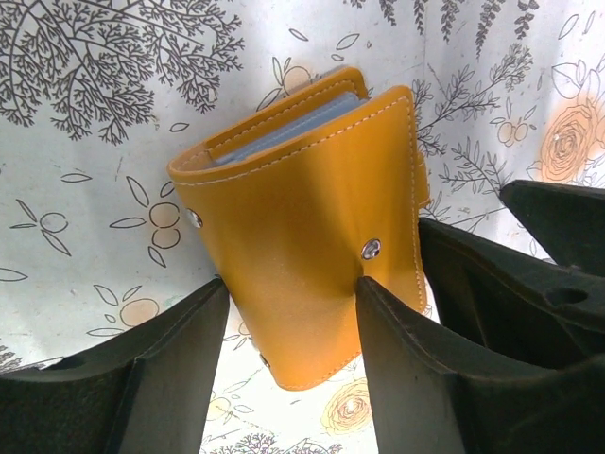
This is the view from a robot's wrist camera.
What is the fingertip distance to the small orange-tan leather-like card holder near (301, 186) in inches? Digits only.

1.8

